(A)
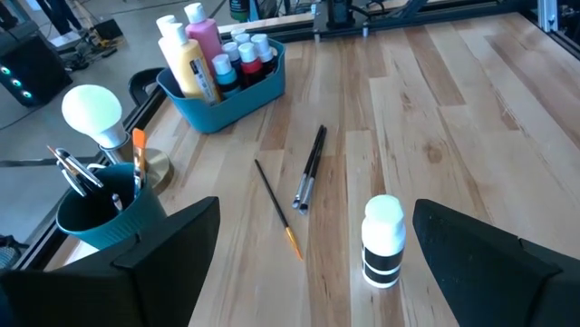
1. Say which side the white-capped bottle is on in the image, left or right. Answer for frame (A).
right
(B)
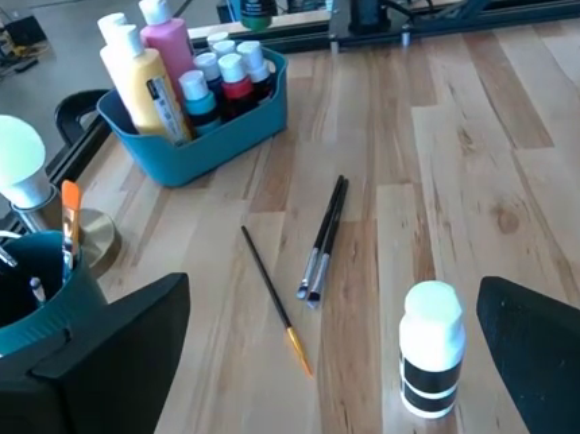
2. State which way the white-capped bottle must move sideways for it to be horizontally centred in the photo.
left
